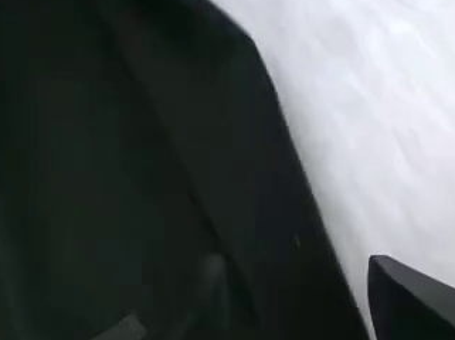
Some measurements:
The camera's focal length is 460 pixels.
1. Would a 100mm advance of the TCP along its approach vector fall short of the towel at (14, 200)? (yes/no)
No
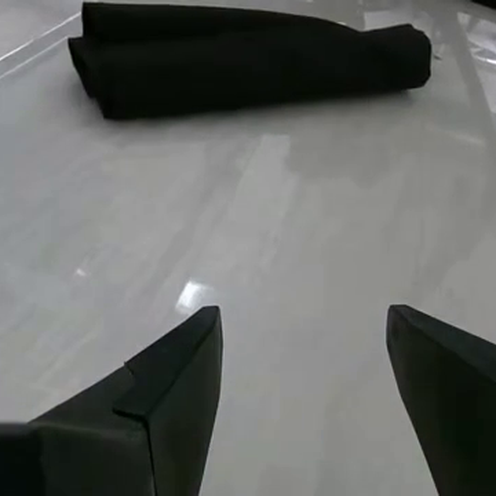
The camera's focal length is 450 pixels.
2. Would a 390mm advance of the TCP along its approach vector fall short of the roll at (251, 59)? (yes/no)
No
